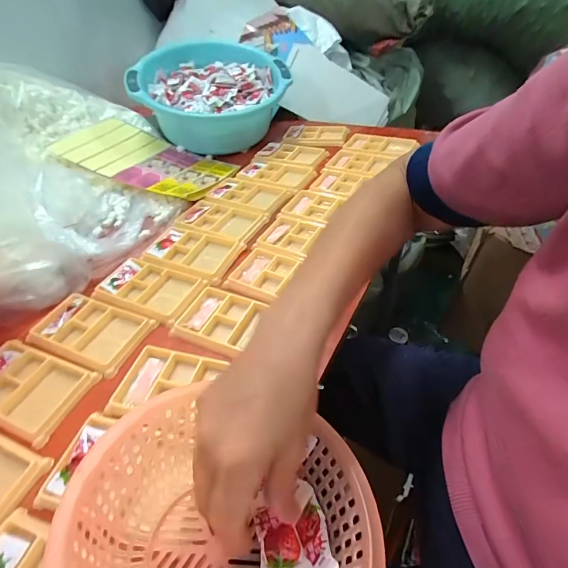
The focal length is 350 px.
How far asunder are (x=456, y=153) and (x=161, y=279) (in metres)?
0.361

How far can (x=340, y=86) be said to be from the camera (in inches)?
31.36

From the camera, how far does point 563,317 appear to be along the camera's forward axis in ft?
0.676

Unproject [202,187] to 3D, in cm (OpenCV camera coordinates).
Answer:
(-13.9, -16.5, 59.8)

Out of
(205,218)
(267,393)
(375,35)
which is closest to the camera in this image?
(267,393)

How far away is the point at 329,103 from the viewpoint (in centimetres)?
80.6

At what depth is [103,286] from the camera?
1.472ft

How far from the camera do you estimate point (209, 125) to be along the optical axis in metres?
0.653

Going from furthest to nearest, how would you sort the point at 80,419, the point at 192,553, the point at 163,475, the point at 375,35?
the point at 375,35 > the point at 80,419 > the point at 163,475 > the point at 192,553

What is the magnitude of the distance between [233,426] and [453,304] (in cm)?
60.1

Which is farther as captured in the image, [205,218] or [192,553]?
[205,218]

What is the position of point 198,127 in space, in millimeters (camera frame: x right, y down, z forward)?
(-163, -297, 659)

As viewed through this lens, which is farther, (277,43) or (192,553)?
(277,43)

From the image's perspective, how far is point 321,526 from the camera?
0.760 feet

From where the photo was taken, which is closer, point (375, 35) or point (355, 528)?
point (355, 528)

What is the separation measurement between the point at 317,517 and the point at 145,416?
135 mm

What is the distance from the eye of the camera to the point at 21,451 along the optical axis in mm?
311

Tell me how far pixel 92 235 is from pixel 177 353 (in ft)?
0.999

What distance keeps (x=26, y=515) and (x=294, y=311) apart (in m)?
0.270

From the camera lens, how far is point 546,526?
0.657ft

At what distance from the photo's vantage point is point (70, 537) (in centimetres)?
17.4

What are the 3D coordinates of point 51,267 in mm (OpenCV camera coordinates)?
(-294, -21, 439)

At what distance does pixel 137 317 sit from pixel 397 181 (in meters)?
0.323
